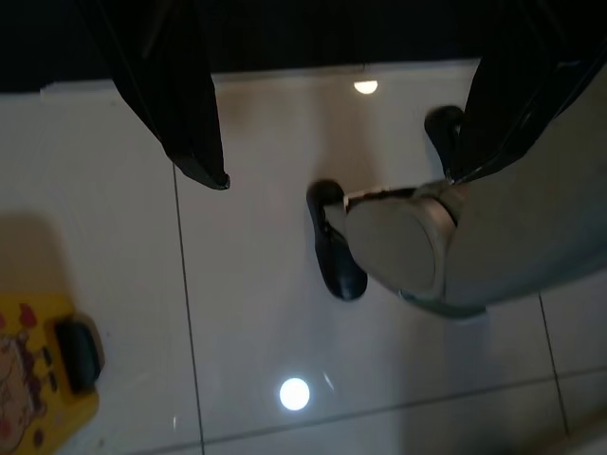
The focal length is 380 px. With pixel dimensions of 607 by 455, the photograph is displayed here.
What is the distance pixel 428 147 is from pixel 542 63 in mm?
564

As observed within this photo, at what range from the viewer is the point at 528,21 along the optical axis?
73mm

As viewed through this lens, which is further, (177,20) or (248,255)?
(248,255)

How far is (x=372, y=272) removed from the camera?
13.10 inches

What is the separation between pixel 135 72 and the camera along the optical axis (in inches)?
2.60

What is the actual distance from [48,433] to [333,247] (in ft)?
1.27

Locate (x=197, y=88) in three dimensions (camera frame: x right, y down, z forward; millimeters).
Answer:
(-23, -32, 83)

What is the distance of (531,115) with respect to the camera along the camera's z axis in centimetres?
7.6

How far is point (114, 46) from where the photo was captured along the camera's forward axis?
63 millimetres

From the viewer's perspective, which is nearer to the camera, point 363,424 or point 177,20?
point 177,20

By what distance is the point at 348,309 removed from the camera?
1.891 ft

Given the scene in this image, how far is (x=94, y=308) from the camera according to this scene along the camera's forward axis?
538mm

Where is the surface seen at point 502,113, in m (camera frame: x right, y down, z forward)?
(0.044, -0.027, 0.083)

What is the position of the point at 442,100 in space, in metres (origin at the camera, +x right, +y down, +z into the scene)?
(0.227, -0.216, 0.609)

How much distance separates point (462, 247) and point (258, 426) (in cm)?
46.6

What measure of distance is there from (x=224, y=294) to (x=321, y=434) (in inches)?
10.00

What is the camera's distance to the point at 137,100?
0.07 meters

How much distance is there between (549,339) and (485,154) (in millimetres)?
672

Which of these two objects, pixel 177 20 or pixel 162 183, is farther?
pixel 162 183

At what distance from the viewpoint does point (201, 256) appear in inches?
22.12

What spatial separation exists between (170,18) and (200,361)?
54.9 centimetres
